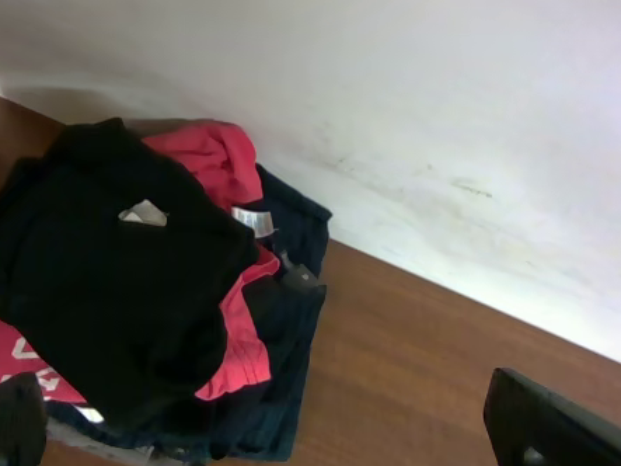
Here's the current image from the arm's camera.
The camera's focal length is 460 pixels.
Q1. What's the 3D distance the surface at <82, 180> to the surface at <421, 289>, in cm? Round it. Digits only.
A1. 40

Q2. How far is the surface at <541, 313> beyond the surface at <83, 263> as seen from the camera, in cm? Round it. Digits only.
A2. 26

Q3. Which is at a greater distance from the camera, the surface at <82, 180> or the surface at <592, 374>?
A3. surface at <592, 374>

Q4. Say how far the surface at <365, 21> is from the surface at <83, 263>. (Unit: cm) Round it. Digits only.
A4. 25

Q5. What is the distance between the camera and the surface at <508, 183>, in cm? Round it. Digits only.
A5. 40

